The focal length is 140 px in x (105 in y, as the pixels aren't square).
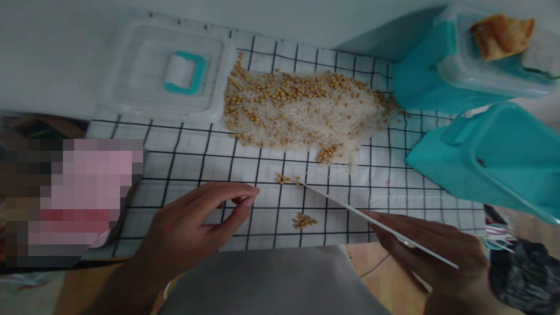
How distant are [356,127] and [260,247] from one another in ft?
0.94

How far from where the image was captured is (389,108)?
0.23 metres

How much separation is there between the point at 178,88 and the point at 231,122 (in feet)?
0.30

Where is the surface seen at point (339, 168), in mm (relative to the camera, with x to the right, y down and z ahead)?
(102, 25, 228)

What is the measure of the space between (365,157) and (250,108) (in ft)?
0.70

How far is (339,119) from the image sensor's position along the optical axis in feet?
0.73

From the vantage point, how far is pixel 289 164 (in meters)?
0.23

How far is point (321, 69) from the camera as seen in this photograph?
252 millimetres

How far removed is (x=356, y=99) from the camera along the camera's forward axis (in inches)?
8.36

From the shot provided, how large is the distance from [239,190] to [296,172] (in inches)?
3.74

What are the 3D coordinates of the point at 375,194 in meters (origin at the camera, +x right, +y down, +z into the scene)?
(0.162, 0.084, 0.220)

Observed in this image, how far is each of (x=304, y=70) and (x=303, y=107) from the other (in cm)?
11.5

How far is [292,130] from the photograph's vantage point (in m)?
0.22

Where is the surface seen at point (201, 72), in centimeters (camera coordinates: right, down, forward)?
(-11.5, -16.9, 23.6)

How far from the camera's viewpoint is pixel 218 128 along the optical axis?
0.23 meters

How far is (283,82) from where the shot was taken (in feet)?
0.72

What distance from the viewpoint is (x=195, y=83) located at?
0.763 feet

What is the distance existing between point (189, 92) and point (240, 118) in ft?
0.28
